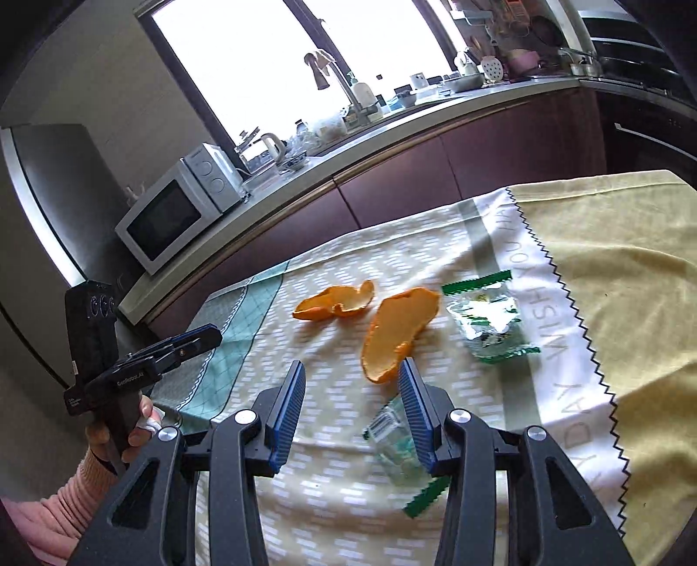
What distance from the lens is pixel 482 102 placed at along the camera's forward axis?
599 millimetres

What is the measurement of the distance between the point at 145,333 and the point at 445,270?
89.3 cm

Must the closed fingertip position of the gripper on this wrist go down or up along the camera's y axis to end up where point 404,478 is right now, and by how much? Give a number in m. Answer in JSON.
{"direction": "down", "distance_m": 0.072}

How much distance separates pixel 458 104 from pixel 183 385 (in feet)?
3.136

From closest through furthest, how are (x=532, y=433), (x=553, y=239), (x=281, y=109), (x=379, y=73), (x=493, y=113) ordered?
(x=532, y=433) < (x=553, y=239) < (x=493, y=113) < (x=379, y=73) < (x=281, y=109)

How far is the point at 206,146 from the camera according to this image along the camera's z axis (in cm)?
65.7

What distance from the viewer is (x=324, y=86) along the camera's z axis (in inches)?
28.50

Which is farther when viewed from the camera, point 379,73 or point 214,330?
point 379,73

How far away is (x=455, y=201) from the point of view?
2.460 ft

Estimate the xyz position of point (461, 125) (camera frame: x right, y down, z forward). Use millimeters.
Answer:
(337, -533, 628)

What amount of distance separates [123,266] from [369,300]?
95.3 cm

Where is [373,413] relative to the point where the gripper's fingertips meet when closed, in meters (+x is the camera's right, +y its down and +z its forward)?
(0.016, 0.045, 0.054)

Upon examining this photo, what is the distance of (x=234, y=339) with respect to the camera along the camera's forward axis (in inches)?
13.75

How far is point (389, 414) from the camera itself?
15.7 centimetres

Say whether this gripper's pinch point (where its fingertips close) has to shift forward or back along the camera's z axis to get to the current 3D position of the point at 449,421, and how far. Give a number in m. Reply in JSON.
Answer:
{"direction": "back", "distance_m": 0.054}

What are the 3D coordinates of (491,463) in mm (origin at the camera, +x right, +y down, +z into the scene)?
(38, 44, 55)

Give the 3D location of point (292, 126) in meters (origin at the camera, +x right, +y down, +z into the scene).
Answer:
(-0.266, -0.806, 1.024)

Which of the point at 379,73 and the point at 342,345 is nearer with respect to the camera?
the point at 342,345

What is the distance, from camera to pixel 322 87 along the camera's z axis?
0.726 metres

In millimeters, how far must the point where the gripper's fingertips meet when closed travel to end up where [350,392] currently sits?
85

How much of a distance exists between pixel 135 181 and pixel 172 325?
2.597ft

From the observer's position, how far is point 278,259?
69.8cm

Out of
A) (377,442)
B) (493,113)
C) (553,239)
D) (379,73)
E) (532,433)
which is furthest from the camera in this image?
(379,73)

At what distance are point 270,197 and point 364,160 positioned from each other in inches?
10.20

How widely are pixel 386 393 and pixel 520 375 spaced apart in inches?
3.87

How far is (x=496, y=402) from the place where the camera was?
145 mm

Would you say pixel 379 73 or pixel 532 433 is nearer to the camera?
pixel 532 433
